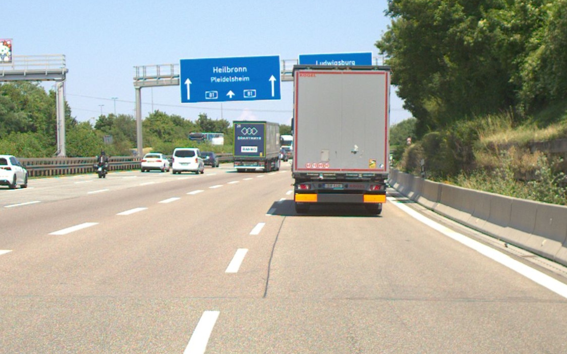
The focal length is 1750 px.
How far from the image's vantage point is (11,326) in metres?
16.0

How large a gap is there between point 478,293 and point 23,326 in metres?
6.46

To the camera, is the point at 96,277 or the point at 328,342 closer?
the point at 328,342

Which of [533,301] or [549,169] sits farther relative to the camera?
[549,169]

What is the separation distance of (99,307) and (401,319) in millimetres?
3207

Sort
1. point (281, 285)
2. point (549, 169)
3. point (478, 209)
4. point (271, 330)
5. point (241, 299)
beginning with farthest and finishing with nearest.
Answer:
point (478, 209), point (549, 169), point (281, 285), point (241, 299), point (271, 330)

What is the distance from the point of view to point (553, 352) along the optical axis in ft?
47.4

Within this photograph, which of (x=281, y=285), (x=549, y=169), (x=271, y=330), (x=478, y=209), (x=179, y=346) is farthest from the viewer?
(x=478, y=209)

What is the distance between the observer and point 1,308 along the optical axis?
1786 cm

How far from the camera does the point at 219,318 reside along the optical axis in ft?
55.6

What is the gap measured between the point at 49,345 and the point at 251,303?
4.76 m

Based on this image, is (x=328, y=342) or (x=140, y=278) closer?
(x=328, y=342)

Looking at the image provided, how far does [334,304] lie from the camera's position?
1887 centimetres

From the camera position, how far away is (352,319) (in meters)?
17.2

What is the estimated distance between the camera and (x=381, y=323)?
16717mm

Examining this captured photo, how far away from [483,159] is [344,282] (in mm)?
35920

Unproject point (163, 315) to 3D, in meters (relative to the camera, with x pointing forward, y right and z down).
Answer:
(17.41, -1.19, 1.37)

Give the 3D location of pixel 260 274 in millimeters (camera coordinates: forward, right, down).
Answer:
(23429, -301, 1298)

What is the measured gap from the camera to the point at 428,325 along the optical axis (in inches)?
653

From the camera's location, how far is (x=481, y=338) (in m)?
15.4

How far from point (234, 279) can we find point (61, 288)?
109 inches

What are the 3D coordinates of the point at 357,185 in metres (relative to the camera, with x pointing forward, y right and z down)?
(45.18, 1.91, 0.21)

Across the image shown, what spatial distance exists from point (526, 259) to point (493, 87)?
41.5 meters
